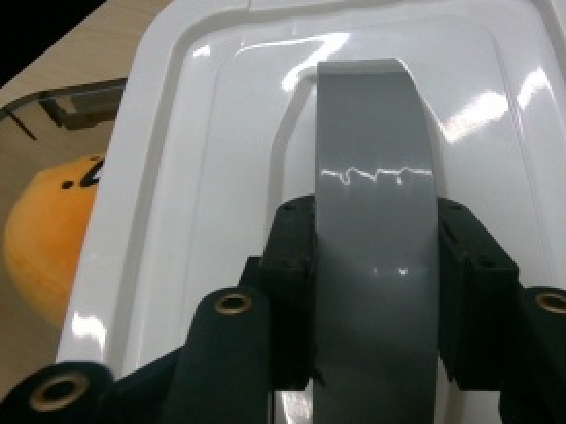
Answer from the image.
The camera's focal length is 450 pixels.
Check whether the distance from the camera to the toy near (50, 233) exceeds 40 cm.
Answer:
no
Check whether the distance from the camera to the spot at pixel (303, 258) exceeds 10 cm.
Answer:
no
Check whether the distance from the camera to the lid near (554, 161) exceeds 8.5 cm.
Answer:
yes
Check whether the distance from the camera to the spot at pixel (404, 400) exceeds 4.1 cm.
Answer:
yes
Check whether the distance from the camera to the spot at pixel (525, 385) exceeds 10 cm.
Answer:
no
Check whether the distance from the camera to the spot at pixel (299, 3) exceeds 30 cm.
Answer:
no
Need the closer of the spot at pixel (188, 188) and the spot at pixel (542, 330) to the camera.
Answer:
the spot at pixel (542, 330)
